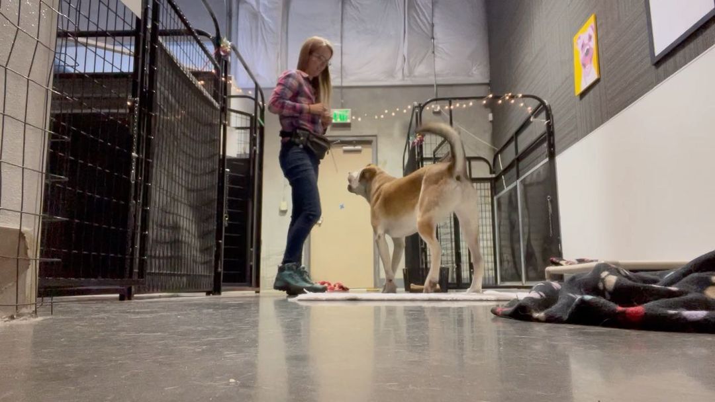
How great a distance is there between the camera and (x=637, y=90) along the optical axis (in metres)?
2.72

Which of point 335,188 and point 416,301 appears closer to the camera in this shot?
point 416,301

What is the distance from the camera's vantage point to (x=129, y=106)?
2.51 m

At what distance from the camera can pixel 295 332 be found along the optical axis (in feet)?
3.23

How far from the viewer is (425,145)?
5199mm

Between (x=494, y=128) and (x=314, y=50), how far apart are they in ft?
14.5

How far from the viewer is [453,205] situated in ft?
9.71

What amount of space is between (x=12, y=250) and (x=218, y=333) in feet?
2.39

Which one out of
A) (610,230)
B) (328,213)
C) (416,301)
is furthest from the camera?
(328,213)

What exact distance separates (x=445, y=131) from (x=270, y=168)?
476 cm

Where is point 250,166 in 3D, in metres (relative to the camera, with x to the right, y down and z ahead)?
(-0.99, -0.32, 4.40)

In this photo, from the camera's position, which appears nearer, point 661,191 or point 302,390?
point 302,390

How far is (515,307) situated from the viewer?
49.7 inches

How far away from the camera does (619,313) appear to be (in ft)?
3.42

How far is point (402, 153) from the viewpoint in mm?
7098

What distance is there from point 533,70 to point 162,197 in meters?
3.84

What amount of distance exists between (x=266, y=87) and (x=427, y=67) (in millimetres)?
2413

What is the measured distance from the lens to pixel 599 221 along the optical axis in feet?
10.3

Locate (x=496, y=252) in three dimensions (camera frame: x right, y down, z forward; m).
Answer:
(1.53, 0.57, 5.23)

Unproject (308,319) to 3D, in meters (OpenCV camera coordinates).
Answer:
(-0.13, 0.31, 1.26)

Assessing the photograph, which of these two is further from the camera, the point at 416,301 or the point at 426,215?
the point at 426,215

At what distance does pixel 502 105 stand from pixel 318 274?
349 cm

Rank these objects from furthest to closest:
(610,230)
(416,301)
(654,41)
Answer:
(610,230) > (654,41) > (416,301)
